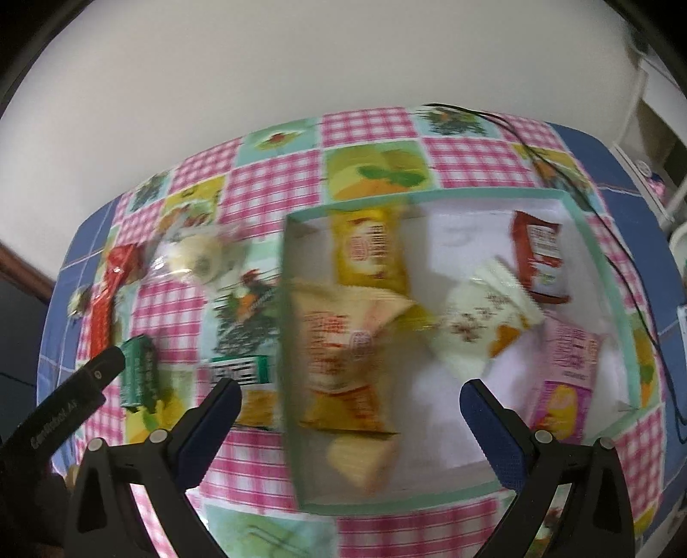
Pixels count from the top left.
Q1. Is the pink pack more distant from the camera than 0.3m? Yes or no?
A1. No

Q2. Where in the image can you see a dark red pack?
A2. <542, 259>

Q3. how far is the spot at <356, 164> from the spot at <281, 254> in real life
No need to be exact.
A3. 0.14m

Q4. Locate a cream pack and estimate the distance from the camera (m).
A4. <485, 322>, 0.16m

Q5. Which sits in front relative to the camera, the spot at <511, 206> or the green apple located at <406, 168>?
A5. Not visible

